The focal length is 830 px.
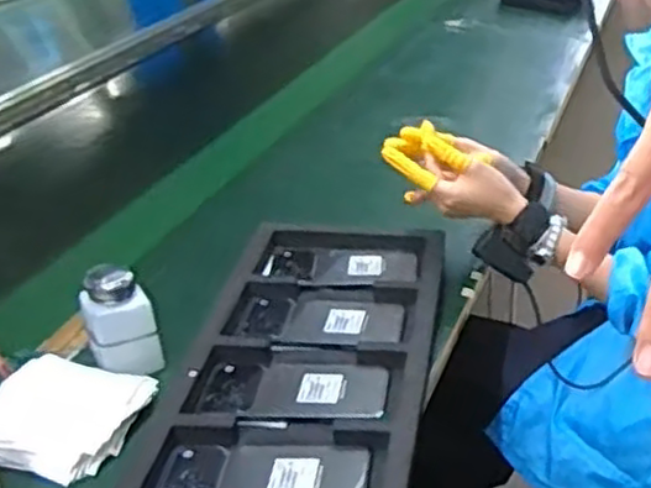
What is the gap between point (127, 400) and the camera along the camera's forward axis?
0.765 meters

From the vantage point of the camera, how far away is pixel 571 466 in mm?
959

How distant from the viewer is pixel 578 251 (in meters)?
0.326

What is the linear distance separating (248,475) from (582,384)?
1.547ft

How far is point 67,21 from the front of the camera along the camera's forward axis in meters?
2.388

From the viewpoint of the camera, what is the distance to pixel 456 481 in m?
1.164

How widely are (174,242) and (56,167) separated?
53.4 cm

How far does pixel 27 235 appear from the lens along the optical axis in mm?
1525

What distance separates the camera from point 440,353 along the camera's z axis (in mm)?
820

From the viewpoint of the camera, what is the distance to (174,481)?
67.4 centimetres

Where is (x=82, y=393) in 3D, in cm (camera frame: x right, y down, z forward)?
(-20.2, 13.4, 77.5)

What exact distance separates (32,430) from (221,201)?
1.535 ft

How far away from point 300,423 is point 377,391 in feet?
0.248

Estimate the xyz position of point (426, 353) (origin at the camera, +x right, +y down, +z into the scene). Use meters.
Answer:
(0.097, 0.104, 0.772)

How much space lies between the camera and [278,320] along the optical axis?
2.835 feet

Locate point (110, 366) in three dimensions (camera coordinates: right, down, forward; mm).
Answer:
(-188, 116, 814)
